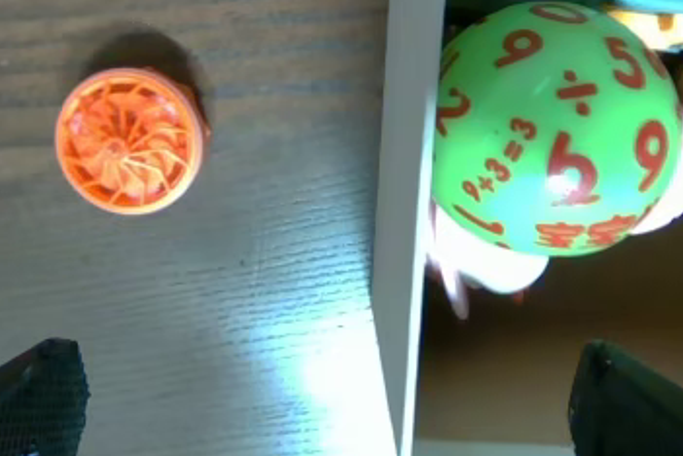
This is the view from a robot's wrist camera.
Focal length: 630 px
Suppose the robot picks up the orange ridged plastic disc, then the green numbered ball. Which way does its hand move between the picks, right or left?
right
Shove the orange ridged plastic disc away from the green numbered ball: does it go right or left in this picture?
left
Is the sign of range_to(the orange ridged plastic disc) minus range_to(the green numbered ball) negative or positive?
positive
